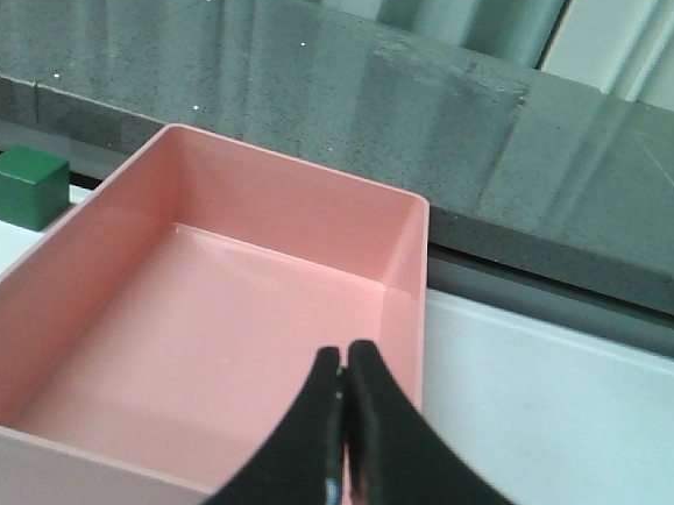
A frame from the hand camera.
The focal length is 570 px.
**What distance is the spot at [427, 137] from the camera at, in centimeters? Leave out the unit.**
66

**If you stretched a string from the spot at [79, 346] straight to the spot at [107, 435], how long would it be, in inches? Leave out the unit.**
3

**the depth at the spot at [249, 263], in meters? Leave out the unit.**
0.53

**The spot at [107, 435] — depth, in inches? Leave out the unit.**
14

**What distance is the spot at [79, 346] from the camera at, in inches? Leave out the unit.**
16

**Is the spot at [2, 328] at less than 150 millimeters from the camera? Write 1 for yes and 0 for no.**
0

